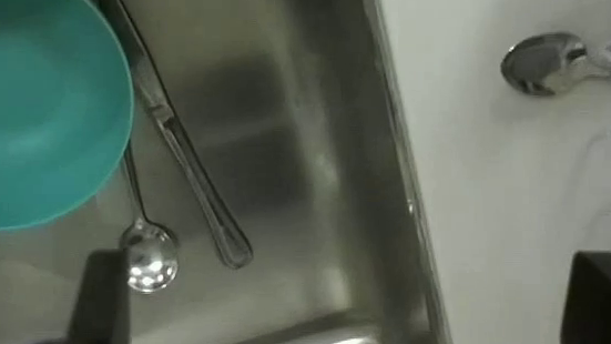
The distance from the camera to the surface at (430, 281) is 47.0 cm.
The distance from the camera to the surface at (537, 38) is 41.1 cm.
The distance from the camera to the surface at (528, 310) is 48.4 cm.
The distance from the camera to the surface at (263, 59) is 54.1 cm.
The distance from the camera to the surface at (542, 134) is 43.9 cm.
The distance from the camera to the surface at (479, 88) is 42.2 cm.
